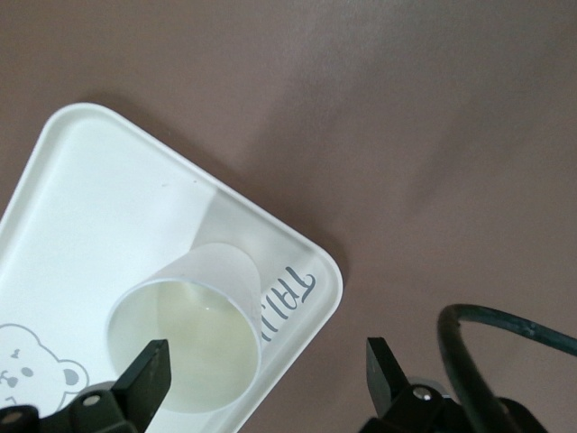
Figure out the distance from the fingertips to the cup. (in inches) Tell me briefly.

I'd put it at 3.7 inches.

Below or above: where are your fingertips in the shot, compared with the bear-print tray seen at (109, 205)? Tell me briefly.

The fingertips appear below the bear-print tray seen at (109, 205) in the shot.

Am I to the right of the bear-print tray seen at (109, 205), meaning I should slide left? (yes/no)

Yes.

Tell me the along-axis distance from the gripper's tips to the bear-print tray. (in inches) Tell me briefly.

3.2 inches ahead.

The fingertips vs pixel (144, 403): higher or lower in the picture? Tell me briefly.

In the picture, the fingertips appear higher than pixel (144, 403).

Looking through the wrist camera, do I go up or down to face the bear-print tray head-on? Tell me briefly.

Up in the wrist-cam view.

